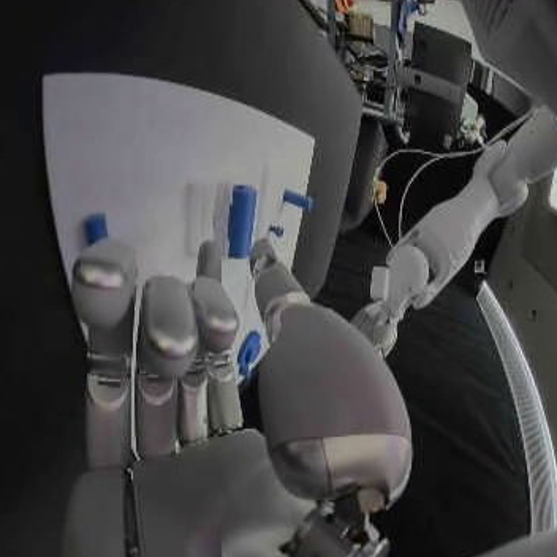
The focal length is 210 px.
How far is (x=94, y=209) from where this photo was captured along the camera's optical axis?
10.2 centimetres

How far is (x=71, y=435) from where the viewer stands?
10.9 centimetres

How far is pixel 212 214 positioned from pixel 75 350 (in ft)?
0.518

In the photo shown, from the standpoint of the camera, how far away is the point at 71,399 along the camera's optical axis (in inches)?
4.26

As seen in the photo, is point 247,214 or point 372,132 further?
point 372,132

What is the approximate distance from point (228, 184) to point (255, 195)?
3.2 centimetres

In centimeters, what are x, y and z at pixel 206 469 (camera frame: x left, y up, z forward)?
(2.5, -5.7, 6.3)

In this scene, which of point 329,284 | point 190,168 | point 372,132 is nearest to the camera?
point 190,168

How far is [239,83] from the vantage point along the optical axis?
0.182 meters

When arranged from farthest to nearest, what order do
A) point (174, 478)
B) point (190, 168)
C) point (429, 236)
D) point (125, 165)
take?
point (429, 236) → point (190, 168) → point (125, 165) → point (174, 478)

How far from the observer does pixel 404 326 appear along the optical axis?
149.3 centimetres

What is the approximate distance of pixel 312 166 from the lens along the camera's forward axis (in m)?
0.400

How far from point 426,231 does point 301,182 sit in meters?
0.243

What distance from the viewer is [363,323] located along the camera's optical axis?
1.254ft

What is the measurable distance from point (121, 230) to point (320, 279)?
0.715 m

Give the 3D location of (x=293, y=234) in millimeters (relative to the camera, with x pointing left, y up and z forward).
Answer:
(-29, 65, 403)

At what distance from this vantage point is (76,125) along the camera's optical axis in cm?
7.6

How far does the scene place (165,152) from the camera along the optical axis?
0.138 m

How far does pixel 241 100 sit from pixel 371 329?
338mm

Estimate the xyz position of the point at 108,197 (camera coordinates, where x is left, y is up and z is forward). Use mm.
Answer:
(108, 47, 108)

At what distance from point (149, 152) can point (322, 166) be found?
386 millimetres

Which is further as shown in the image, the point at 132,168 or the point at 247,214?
the point at 247,214

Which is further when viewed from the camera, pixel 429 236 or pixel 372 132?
pixel 372 132
